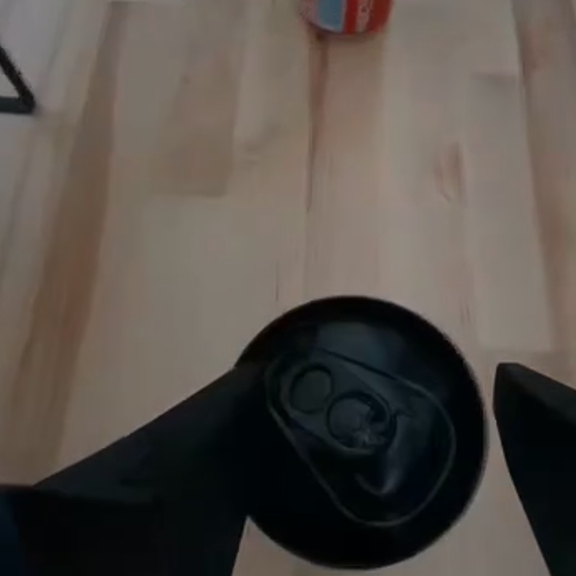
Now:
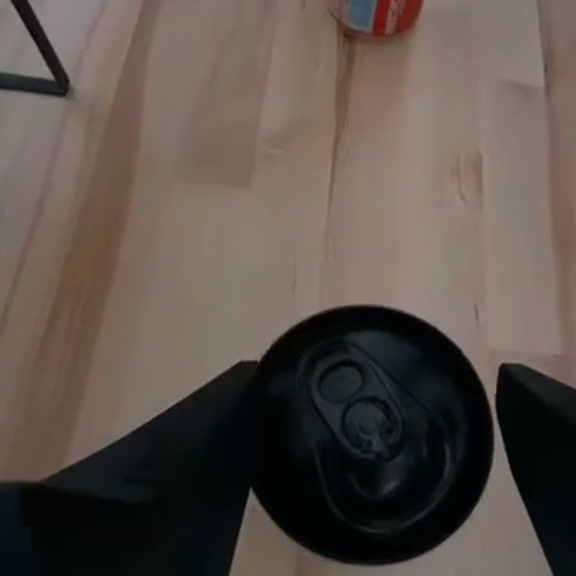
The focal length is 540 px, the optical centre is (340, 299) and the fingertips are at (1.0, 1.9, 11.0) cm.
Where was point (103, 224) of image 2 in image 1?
[78, 240]
